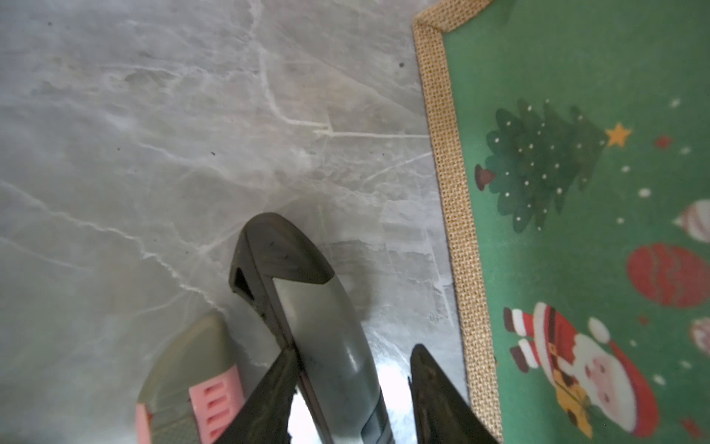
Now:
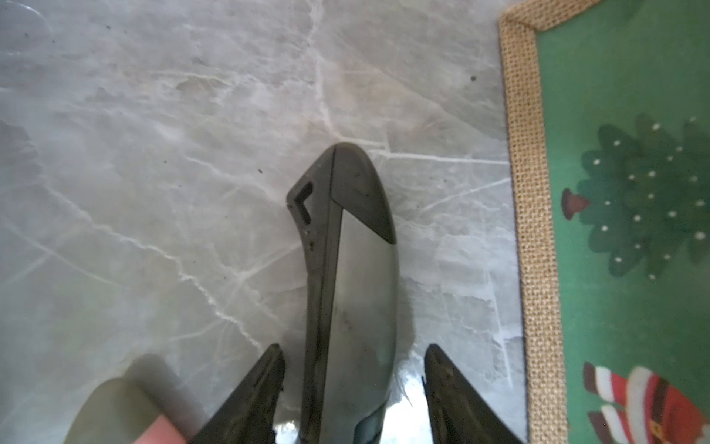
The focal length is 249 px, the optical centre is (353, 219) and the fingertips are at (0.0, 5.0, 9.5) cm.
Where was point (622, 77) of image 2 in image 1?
[505, 69]
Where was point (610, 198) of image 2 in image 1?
[508, 169]
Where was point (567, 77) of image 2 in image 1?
[469, 70]
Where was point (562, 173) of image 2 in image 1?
[473, 152]
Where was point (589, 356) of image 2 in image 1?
[506, 302]
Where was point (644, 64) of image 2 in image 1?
[518, 57]
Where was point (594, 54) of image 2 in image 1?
[484, 52]
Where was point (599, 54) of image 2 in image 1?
[488, 52]
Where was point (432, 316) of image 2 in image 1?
[381, 272]
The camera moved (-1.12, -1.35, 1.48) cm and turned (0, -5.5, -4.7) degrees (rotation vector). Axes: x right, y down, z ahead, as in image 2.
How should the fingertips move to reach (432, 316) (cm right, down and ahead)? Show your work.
In image 1: (381, 272)
Lens distortion: small
Without the rotation = (381, 272) rotated by (0, 5.5, 4.7) degrees = (401, 276)
Disparity in y = 276 - 316 = -40 px
Pixels from centre = 276 - 219 = 57 px
Depth = (focal length * move down - pixels from centre * move ahead) / disparity = (249 * (-1.35) - 57 * 1.48) / (-40) = (-336.15 - 84.36) / (-40) = -420.51 / (-40) = 10.5 cm
Right of the camera ≈ 3.4 cm
Down from the camera ≈ 3.8 cm
From the fingertips = (right, down, depth) - fingertips = (3.4, 3.8, 10.5) - (0.0, 5.0, 9.5) = (3.4, -1.2, 1.0) cm
Between the fingers? maybe
